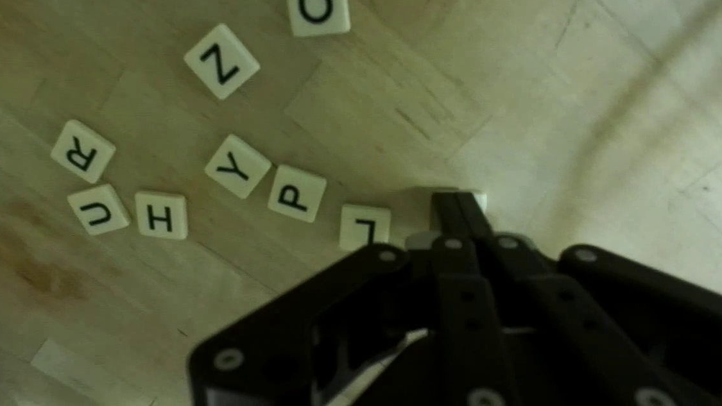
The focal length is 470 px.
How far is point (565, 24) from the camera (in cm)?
14.7
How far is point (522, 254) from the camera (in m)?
0.122
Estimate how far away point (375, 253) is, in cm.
11.9
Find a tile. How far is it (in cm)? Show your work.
Pixel: (237, 167)
Edge pixels: (216, 151), (258, 182)
Apparent size = sqrt((258 - 216)**2 + (182 - 151)**2) = 52 px
Physical size ~ 1.9 cm
Distance from the camera = focal length * physical size / apparent size = 470 * 1.9 / 52 = 17.2 cm
